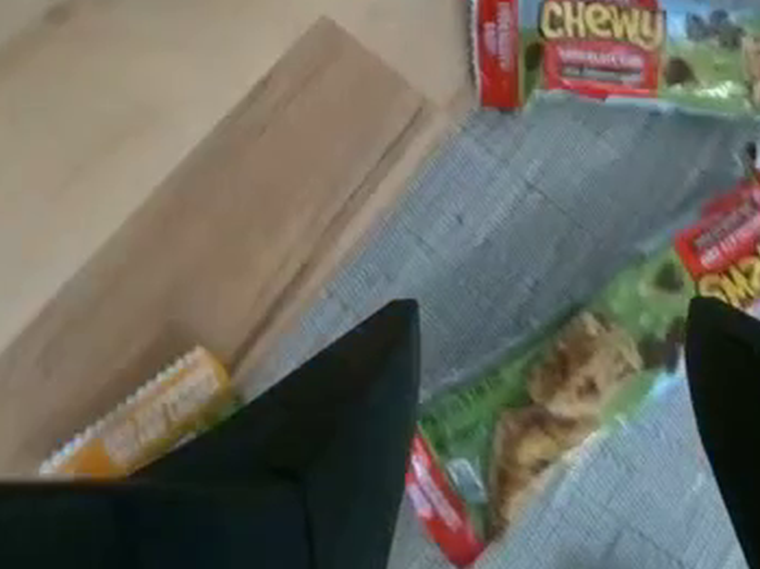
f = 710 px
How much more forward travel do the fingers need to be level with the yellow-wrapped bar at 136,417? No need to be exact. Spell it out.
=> Four centimetres
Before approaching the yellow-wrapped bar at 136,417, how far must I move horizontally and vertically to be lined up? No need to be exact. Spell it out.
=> Nine centimetres to the left, five centimetres down
